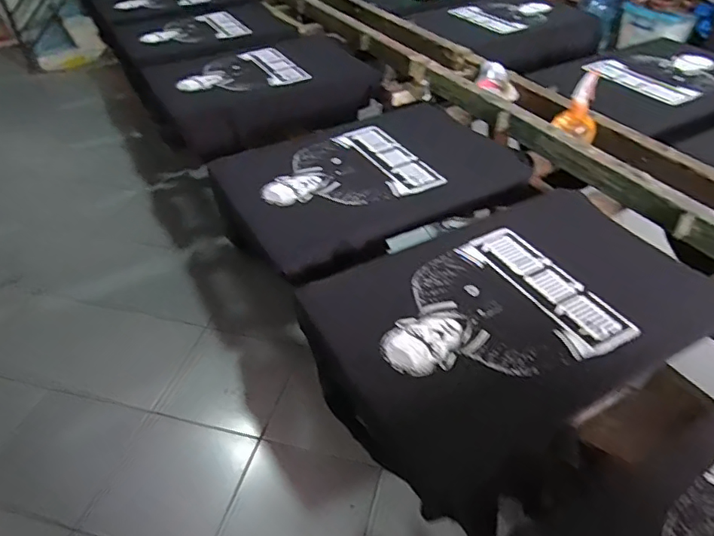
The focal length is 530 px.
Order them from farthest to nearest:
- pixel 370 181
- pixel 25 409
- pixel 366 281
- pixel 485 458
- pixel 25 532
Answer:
pixel 25 409, pixel 25 532, pixel 370 181, pixel 366 281, pixel 485 458

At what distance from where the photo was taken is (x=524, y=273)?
889 millimetres

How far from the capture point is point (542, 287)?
86.4 centimetres

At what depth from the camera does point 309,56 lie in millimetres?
1650

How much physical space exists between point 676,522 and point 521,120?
0.928 m

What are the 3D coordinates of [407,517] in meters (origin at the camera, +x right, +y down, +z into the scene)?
(0.131, 0.655, 1.376)

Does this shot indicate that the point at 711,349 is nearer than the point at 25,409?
Yes

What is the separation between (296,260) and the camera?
973 millimetres

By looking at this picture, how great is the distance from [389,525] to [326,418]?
0.408m

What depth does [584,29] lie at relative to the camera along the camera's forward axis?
185.9 cm

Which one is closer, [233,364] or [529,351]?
[529,351]

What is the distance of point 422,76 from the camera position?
1.508 meters

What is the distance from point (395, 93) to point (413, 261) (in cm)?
85.4

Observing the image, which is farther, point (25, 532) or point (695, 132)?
point (25, 532)

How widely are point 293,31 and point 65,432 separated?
5.037 feet

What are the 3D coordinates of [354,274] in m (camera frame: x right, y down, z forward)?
(-0.004, 0.011, 0.874)

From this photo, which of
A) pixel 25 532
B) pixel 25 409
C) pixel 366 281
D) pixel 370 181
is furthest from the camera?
pixel 25 409

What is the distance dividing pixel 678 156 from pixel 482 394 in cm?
71.8

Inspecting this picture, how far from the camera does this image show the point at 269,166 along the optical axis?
3.788 ft

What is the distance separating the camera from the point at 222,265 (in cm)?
227.8

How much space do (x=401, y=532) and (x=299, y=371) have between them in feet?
2.188

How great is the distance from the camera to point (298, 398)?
5.811ft

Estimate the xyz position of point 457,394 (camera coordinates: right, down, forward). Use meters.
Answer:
(0.143, 0.180, 0.751)
